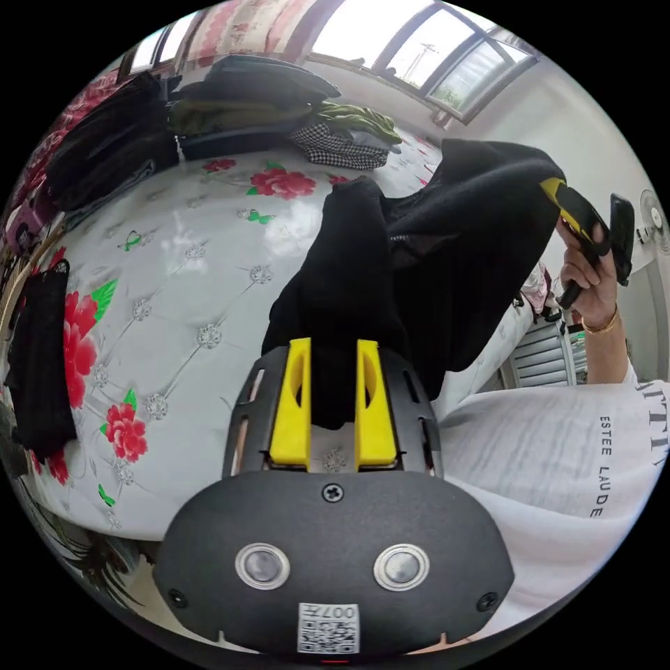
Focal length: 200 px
> Guess how far pixel (x=294, y=195) is from the lens. Tell me briefly.
It's about 36.0 cm away.
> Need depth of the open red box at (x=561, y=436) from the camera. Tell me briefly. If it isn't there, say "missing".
missing
> Compute the depth of the bed at (x=181, y=279) in camera coordinates. Tell me briefly. If it isn't there, say "missing".
It's 23.8 cm away.
